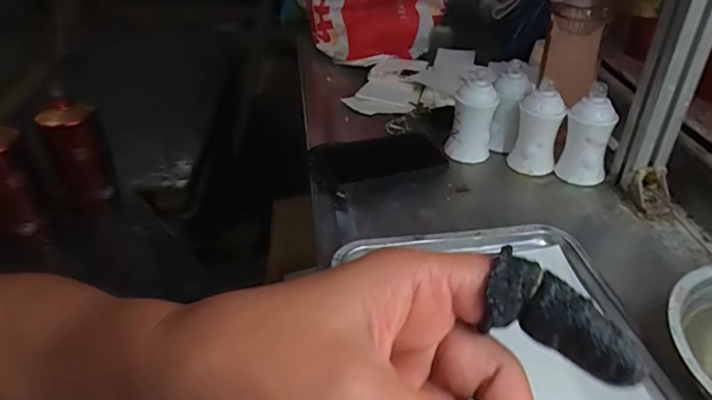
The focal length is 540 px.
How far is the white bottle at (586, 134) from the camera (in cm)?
65.4
